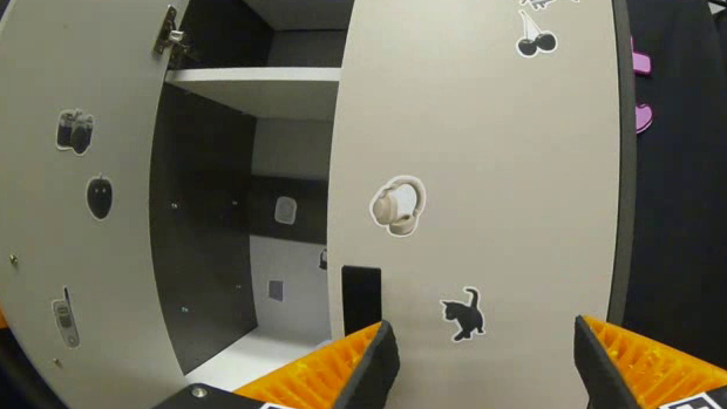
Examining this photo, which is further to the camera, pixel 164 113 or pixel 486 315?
pixel 164 113

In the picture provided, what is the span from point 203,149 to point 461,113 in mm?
393

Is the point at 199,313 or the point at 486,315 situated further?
the point at 199,313

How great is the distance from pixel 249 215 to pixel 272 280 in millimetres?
136

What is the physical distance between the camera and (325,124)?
2.039ft

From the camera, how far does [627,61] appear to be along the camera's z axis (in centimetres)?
23.0

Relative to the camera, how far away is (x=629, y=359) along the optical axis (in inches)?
3.63

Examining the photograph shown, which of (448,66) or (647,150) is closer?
(448,66)

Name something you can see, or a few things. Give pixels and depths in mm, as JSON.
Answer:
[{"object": "shoe cabinet", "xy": [277, 84], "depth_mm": 413}]

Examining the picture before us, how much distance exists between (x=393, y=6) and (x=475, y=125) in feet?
0.44

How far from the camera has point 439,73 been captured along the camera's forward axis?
0.857 feet

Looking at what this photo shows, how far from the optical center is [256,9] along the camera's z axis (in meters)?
0.51

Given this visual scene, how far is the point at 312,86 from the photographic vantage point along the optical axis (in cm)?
40.7

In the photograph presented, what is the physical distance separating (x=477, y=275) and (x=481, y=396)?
0.14 metres

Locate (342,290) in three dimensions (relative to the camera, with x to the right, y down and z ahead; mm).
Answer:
(-17, 69, 260)

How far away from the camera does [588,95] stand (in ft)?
0.79

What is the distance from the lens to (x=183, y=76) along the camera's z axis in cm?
40.1

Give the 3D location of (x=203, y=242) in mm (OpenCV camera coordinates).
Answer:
(-244, 69, 523)
